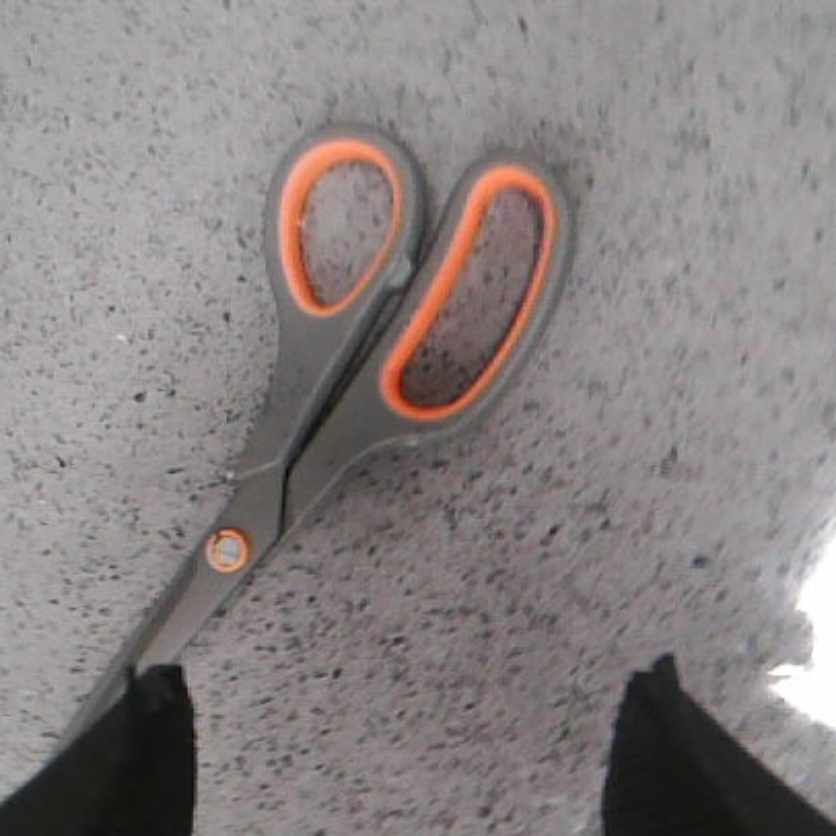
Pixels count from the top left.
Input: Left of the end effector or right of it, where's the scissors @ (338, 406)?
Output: Left
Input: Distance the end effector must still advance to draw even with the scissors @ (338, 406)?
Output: ~5.5 inches
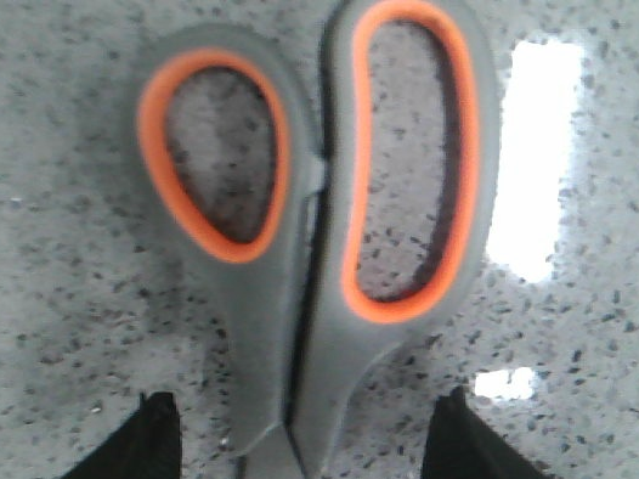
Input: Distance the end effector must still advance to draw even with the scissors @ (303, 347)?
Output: ~0.8 inches
